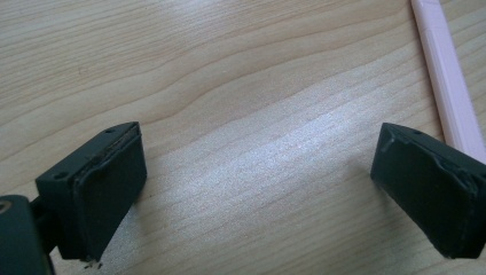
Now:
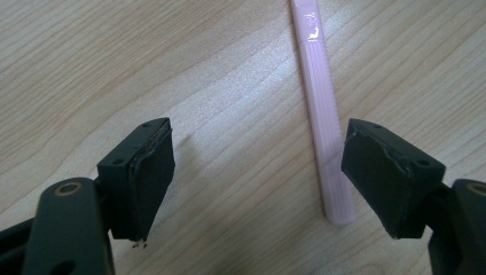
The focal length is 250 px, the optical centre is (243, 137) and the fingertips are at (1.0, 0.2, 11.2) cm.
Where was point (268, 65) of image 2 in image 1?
[387, 46]
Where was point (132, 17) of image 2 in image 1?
out of view
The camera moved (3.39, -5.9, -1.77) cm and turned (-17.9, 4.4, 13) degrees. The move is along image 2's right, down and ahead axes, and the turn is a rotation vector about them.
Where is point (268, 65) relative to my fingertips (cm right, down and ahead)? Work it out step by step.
In image 1: (387, 46)
Lens distortion: small
Without the rotation = (387, 46) rotated by (17.9, -4.4, -13) degrees = (352, -87)
Disparity in y = -87 - 65 = -152 px
Pixels from centre = -87 - 137 = -224 px
Depth = (focal length × move down - pixels from centre × move ahead) / disparity = (250 × (-5.9) - (-224) × (-1.77)) / (-152) = (-1475 - 396.48) / (-152) = -1871.48 / (-152) = 12.3 cm
Right of the camera = (x - centre x) × depth / focal length = (268 - 243) × 12.3 / 250 = 1.2 cm
Down from the camera = (y - centre y) × depth / focal length = (65 - 137) × 12.3 / 250 = -3.5 cm
Offset = (right, down, depth) - fingertips = (1.2, -3.5, 12.3) - (1.0, 0.2, 11.2) = (0.2, -3.7, 1.1) cm
Is that point where the fingertips would close? no
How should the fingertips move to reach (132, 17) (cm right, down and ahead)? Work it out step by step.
In image 1: out of view, so can't triangulate
Depth ≈ 12.4 cm
Right of the camera = (x - centre x) × depth / focal length = (132 - 243) × 12.4 / 250 = -5.5 cm
Down from the camera = (y - centre y) × depth / focal length = (17 - 137) × 12.4 / 250 = -6.0 cm
Offset = (right, down, depth) - fingertips = (-5.5, -6.0, 12.4) - (1.0, 0.2, 11.2) = (-6.5, -6.2, 1.2) cm
Is that point where the fingertips would close? no
